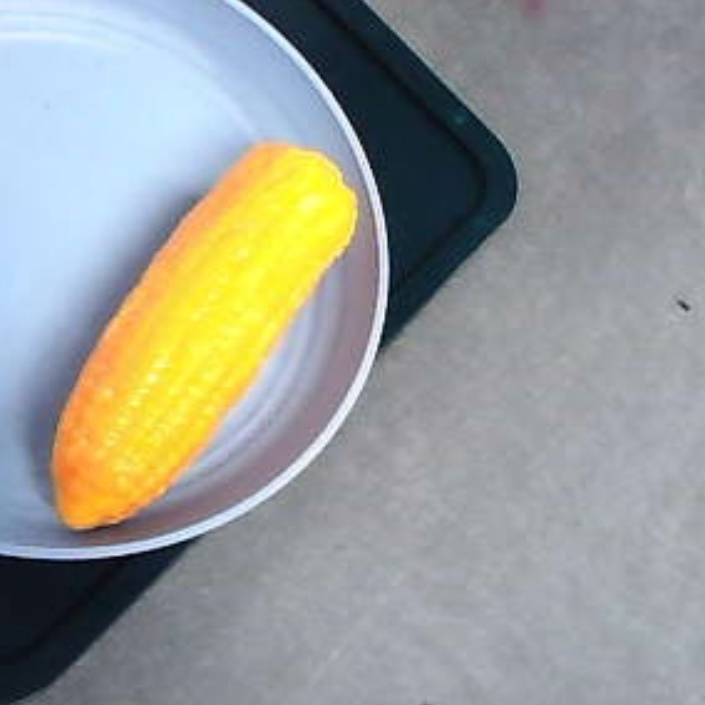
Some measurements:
object width the corn at (184, 343): 43 millimeters.
the corn at (184, 343) len: 137 millimeters.
range to the corn at (184, 343): 325 millimeters.
